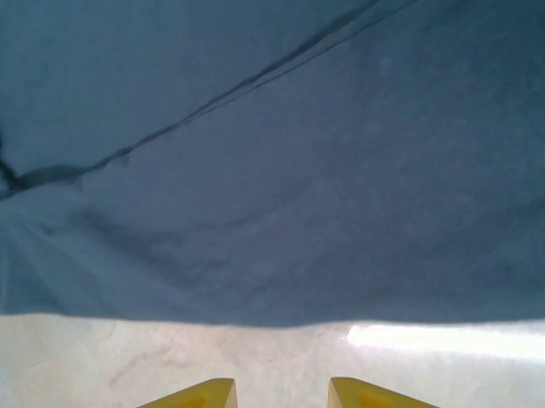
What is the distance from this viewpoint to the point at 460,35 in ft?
0.46

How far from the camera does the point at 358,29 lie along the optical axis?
0.515ft

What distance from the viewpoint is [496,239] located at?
0.15m

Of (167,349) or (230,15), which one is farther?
(167,349)

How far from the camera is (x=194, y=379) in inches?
10.99

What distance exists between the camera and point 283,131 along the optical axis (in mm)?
185

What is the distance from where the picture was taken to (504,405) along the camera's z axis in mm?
166

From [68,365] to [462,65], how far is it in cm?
38.2

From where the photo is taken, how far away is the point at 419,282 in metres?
0.17

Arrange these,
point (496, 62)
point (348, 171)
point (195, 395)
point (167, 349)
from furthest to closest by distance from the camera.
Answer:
point (167, 349), point (348, 171), point (496, 62), point (195, 395)

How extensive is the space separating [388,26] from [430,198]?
0.06m

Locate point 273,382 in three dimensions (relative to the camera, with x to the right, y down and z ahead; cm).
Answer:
(0.1, 9.5, 23.7)

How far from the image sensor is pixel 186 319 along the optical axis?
0.842 feet

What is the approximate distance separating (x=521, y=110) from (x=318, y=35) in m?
0.07

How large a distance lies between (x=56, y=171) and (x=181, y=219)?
0.11m

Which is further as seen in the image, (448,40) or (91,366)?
(91,366)

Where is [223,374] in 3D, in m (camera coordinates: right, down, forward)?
(-0.028, 0.099, 0.260)

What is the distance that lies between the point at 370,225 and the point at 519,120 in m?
0.06

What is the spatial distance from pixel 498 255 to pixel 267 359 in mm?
130

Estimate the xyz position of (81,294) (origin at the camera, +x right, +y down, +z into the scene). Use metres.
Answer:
(-0.135, 0.064, 0.318)

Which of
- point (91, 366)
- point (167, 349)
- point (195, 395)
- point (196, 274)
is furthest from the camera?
point (91, 366)

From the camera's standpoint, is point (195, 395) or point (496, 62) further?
point (496, 62)

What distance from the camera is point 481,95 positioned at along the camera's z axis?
5.53 inches
